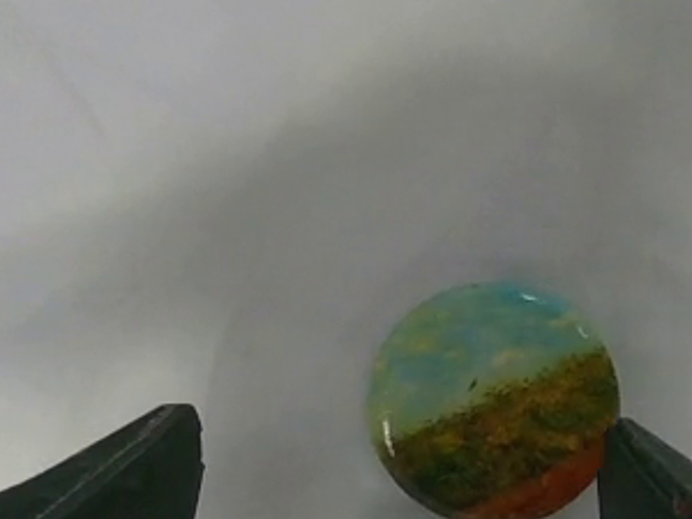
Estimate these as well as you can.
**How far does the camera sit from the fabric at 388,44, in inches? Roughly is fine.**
6

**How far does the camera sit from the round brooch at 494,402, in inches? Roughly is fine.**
6

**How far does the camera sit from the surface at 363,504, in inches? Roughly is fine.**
6

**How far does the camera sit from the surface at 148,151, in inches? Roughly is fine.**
6

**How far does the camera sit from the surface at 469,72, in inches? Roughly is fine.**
6

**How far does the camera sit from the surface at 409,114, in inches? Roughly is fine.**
6

